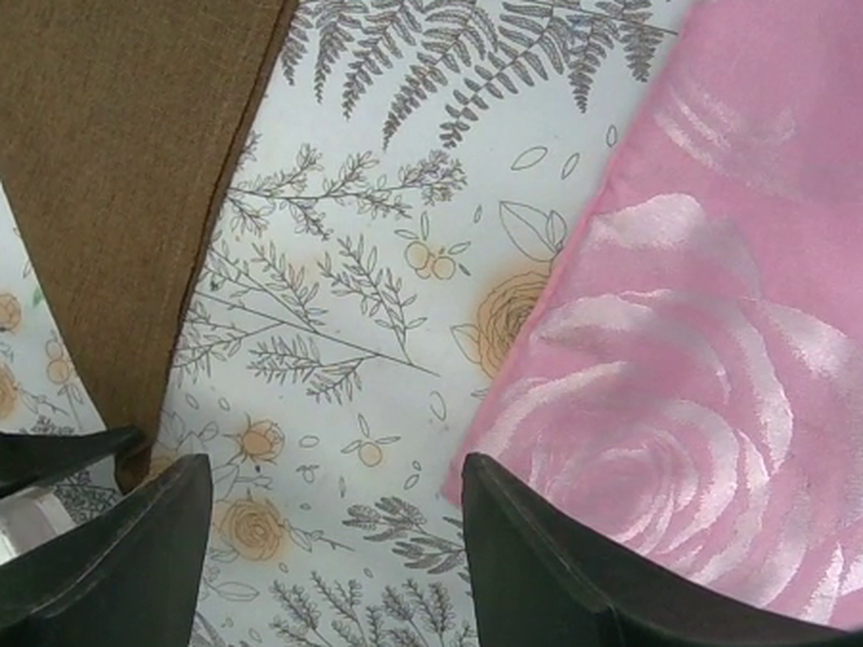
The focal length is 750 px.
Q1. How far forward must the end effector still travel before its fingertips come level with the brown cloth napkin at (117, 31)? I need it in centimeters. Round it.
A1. approx. 21cm

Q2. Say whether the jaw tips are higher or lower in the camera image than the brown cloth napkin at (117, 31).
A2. lower

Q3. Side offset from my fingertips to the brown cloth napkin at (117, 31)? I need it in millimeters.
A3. left by 88mm

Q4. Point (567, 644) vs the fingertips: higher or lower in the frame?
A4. lower

